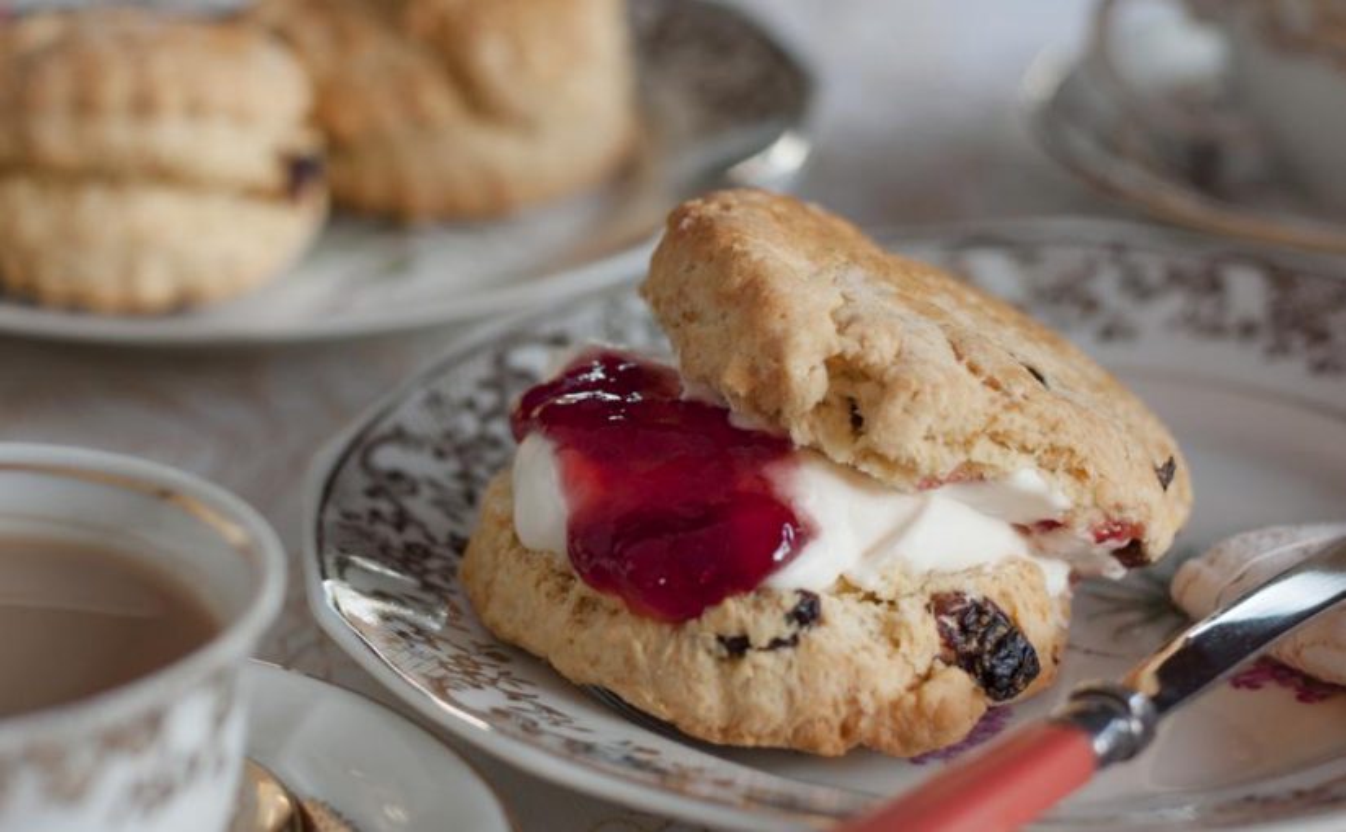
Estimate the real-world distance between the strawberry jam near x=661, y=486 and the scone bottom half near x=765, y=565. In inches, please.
roughly 0.6 in
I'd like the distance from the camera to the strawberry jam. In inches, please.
roughly 12.1 in
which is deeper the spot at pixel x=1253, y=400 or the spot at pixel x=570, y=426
the spot at pixel x=1253, y=400
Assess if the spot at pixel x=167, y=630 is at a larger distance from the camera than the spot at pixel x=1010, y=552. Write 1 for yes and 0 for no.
0
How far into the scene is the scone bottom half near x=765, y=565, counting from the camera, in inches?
roughly 11.8 in
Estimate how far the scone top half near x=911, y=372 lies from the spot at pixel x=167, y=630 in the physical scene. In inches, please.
roughly 3.4 in
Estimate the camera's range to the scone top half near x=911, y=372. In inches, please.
roughly 11.7 in
